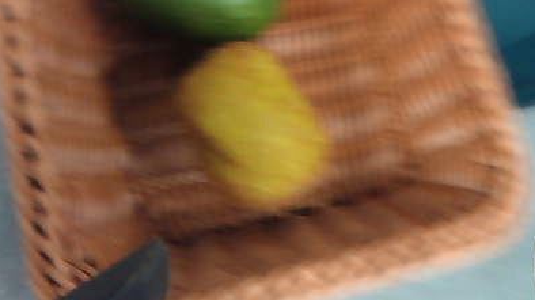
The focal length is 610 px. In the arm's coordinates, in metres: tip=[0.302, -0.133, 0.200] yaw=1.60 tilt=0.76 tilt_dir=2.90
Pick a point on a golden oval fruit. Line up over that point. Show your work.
Golden oval fruit: pixel (253, 124)
Going straight down, the gripper lands at: (283, 296)
Gap right in the picture ≈ -0.014 m
Gap up in the picture ≈ 0.065 m
Picture right, in the arm's axes = (cos(yaw), sin(yaw)) = (cos(1.60), sin(1.60)) = (-0.029, 1.000)
Picture up, in the arm's axes = (-sin(yaw), cos(yaw)) = (-1.000, -0.029)
Move = gap right × picture right + gap up × picture up = -0.014 × (-0.029, 1.000) + 0.065 × (-1.000, -0.029) = (-0.065, -0.016) m
Goal = tip + move = (0.302, -0.133) + (-0.065, -0.016) = (0.237, -0.149) m
Distance to move = √((-0.065)² + (-0.016)²) = 0.067 m
Lined up already (within 0.02 m)? 0.067 ≥ 0.02, so no
